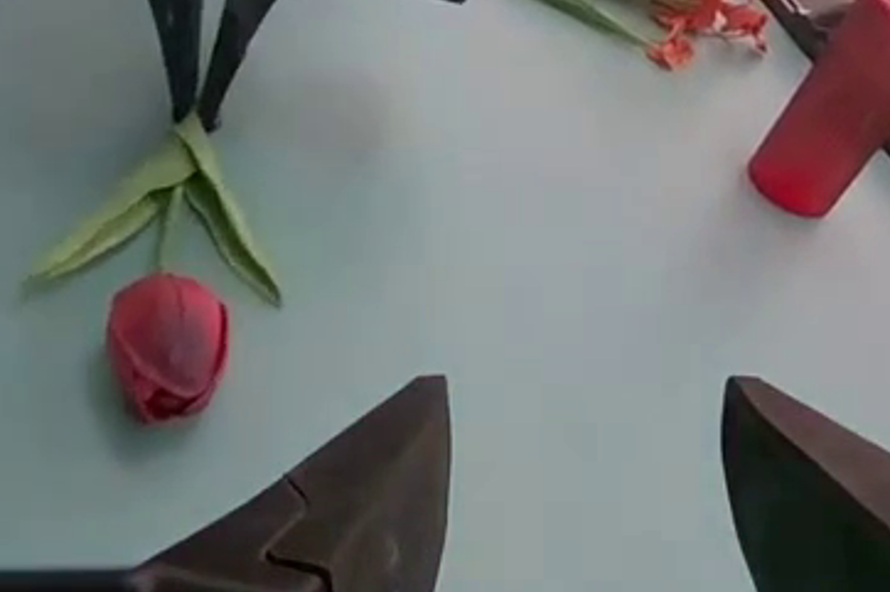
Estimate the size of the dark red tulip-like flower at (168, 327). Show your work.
True size ≈ 4.3 cm
Endpoints: (168, 271), (168, 421)
Size in the image = 421 − 271 = 150 px
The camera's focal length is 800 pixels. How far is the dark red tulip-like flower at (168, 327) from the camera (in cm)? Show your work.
Depth = focal length × true size ÷ size in the image = 800 × 4.3 ÷ 150 = 22.9 cm
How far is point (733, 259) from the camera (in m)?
0.385
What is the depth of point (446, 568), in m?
0.233
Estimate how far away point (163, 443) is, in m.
0.231
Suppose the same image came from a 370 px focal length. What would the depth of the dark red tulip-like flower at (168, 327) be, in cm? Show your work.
Depth = focal length × true size ÷ size in the image = 370 × 4.3 ÷ 150 = 10.6 cm
